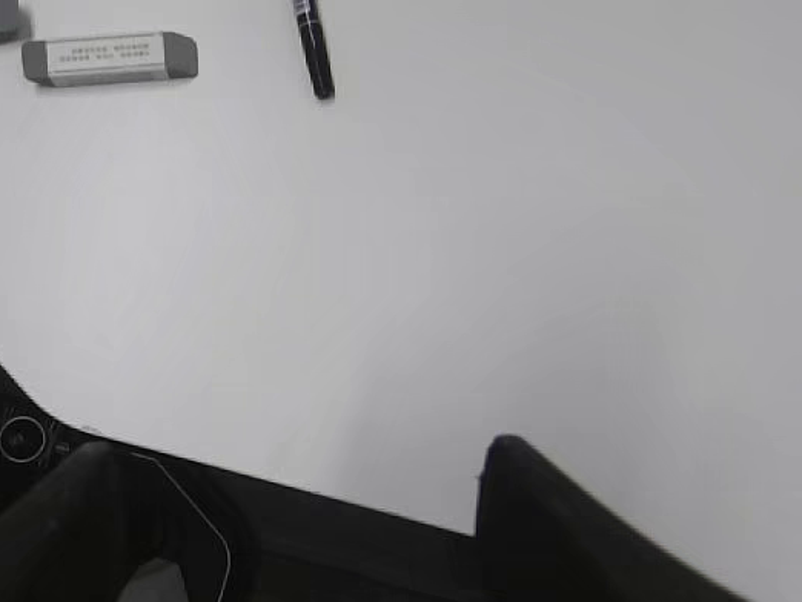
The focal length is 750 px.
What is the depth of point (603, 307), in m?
0.295
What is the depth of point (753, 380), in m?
0.295
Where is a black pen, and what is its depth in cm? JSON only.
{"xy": [312, 37], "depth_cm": 29.0}
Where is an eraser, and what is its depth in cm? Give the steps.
Position in the image: (142, 57)
Edges: (23, 66), (197, 53)
Apparent size = √((197 − 23)² + (66 − 53)²) = 174 px
Actual size ≈ 6.5 cm
Depth = focal length × actual size ÷ apparent size = 750 × 6.5 ÷ 174 = 28.0 cm
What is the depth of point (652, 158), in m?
0.299
